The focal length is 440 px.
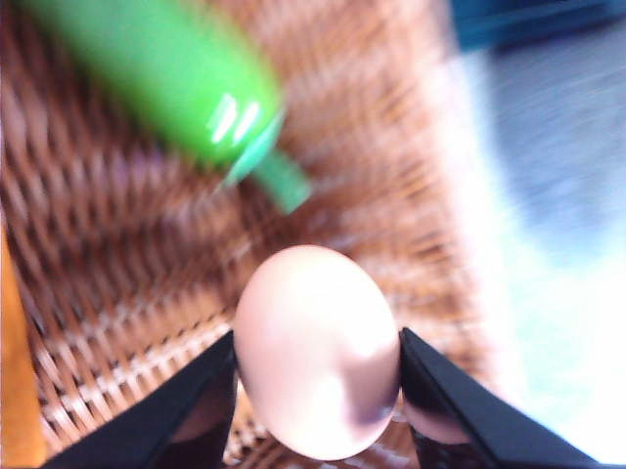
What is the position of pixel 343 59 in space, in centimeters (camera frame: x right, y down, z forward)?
(0.5, -4.8, 12.1)

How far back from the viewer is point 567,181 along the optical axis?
0.784 feet

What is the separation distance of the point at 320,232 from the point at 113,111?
0.242 feet

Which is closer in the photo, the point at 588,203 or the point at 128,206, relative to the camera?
the point at 128,206

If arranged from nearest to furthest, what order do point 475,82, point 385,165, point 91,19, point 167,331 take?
point 91,19 → point 385,165 → point 167,331 → point 475,82

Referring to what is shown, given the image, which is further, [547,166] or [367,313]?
[547,166]

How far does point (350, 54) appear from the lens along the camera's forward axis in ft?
0.392

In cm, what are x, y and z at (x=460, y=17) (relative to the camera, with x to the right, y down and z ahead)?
(5.9, -9.5, 19.6)

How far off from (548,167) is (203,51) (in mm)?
189

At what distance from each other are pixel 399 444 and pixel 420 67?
0.128m

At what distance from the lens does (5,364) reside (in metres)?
0.100

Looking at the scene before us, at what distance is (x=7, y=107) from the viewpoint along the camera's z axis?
0.401 feet

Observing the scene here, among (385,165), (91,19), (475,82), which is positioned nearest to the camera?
(91,19)

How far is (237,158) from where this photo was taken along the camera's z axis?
11.9 centimetres

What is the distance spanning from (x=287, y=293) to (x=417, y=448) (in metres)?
0.048

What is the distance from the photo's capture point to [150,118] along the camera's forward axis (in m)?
0.115

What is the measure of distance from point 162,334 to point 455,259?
9.8cm

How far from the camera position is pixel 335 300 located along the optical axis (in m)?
0.111

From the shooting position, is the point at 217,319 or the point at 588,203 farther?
the point at 588,203

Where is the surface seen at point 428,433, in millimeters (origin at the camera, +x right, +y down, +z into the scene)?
(22, 42, 94)

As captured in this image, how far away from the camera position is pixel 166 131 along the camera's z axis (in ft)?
0.379

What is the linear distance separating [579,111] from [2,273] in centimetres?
25.9

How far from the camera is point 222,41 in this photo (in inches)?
4.56
